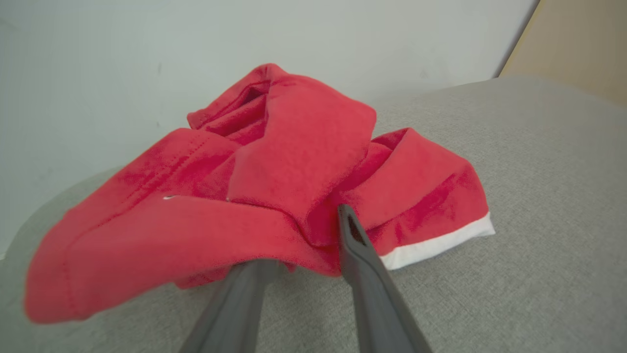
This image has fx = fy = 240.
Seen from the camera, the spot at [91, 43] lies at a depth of 12 inches.
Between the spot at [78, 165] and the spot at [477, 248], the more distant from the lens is the spot at [78, 165].
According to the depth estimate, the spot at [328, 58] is 19 inches from the camera.
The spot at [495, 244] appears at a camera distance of 6 inches.
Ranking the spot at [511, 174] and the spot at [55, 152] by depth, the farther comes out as the spot at [55, 152].
